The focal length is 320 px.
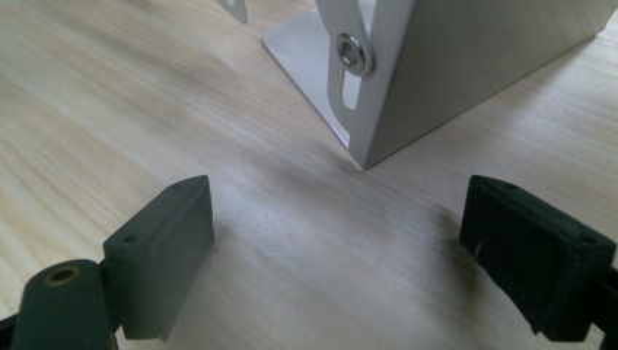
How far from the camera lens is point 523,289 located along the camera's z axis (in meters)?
0.068

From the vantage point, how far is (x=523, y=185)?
0.366 feet

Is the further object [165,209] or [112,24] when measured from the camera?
[112,24]

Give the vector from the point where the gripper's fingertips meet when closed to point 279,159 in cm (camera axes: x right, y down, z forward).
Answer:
(-2.0, -1.2, 0.5)

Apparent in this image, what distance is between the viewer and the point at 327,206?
10.9 cm

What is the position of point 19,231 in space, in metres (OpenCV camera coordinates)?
(-0.097, 0.019, 0.106)

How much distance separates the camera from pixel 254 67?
141 millimetres

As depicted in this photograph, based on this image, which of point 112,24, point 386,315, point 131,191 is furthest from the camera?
point 112,24

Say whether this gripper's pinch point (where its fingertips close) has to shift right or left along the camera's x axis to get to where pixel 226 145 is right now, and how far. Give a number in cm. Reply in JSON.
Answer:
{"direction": "left", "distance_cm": 4.0}

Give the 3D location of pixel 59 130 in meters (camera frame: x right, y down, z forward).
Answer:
(-0.099, -0.018, 0.125)

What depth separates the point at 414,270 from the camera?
9.8 centimetres

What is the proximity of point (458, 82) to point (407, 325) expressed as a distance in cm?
7.5

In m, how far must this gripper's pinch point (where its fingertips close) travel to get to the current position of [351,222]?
0.013

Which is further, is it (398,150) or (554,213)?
(398,150)

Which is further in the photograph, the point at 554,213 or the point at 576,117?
the point at 576,117

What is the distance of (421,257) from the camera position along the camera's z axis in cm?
10.0

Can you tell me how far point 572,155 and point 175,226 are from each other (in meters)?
0.137

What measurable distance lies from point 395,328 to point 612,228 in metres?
0.081

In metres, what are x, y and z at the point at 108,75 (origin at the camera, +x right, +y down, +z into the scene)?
(-0.089, -0.044, 0.140)

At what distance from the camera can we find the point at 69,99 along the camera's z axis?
13.3cm

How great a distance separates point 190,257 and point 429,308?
0.069 metres

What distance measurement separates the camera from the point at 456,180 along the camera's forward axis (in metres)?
0.113

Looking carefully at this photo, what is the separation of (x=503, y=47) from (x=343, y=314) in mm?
96

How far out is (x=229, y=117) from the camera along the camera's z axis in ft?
0.418

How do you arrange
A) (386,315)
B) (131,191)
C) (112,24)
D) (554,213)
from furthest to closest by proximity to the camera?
(112,24) → (131,191) → (386,315) → (554,213)

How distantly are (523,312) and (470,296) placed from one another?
32 mm

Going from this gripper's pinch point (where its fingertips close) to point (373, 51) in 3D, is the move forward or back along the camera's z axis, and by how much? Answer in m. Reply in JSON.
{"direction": "back", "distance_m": 0.040}
